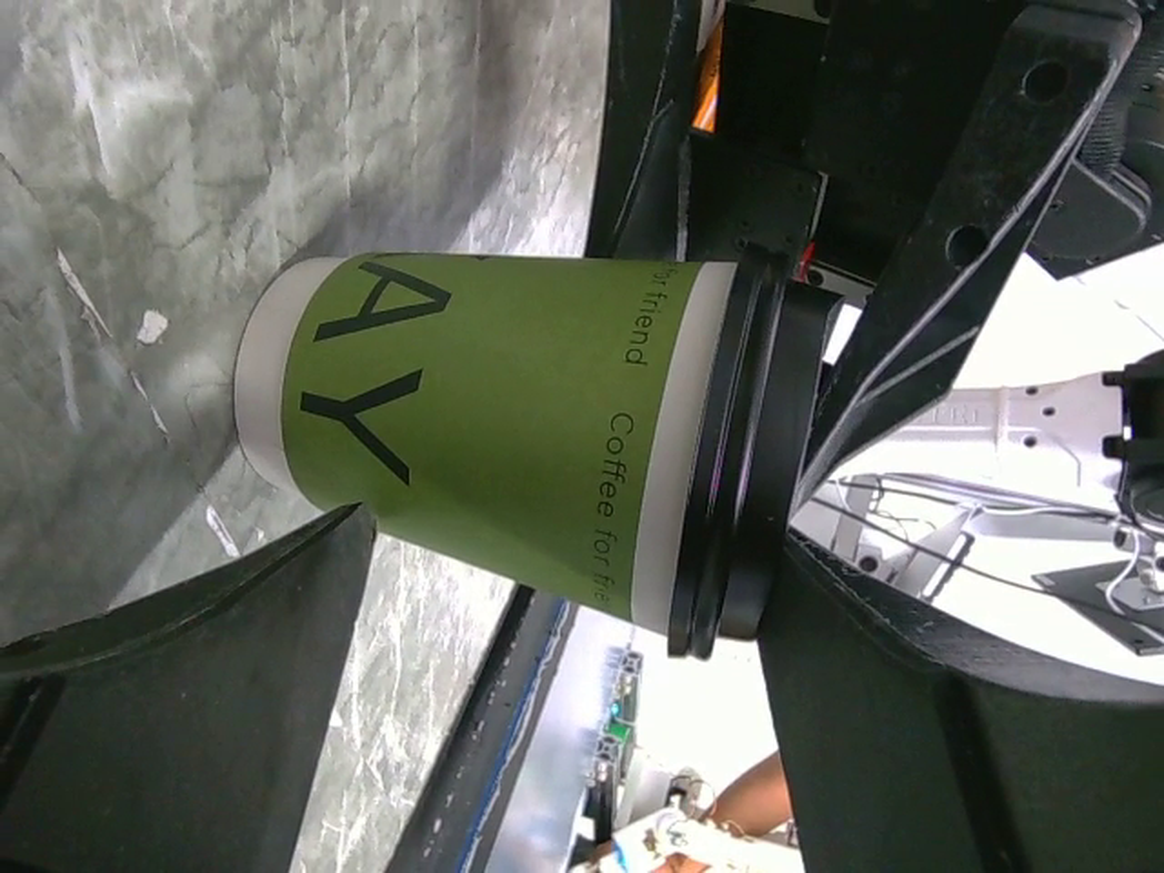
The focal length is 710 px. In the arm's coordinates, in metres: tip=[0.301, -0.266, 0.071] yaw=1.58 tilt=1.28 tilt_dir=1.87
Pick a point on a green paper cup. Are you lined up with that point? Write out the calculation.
Green paper cup: pixel (506, 404)
Spot straight below the gripper: (284, 464)
Gap right in the picture ≈ -0.005 m (measured in the arm's xy plane; from this camera angle, the point appears right of the landing spot)
Gap up in the picture ≈ 0.031 m
Picture right, in the arm's axes = (cos(yaw), sin(yaw)) = (cos(1.58), sin(1.58)) = (-0.009, 1.000)
Picture up, in the arm's axes = (-sin(yaw), cos(yaw)) = (-1.000, -0.009)
Move = gap right × picture right + gap up × picture up = -0.005 × (-0.009, 1.000) + 0.031 × (-1.000, -0.009) = (-0.031, -0.005) m
Goal = tip + move = (0.301, -0.266) + (-0.031, -0.005) = (0.270, -0.271) m
Length of the move = √((-0.031)² + (-0.005)²) = 0.031 m
Lined up (within 0.02 m)? 0.031 ≥ 0.02, so no
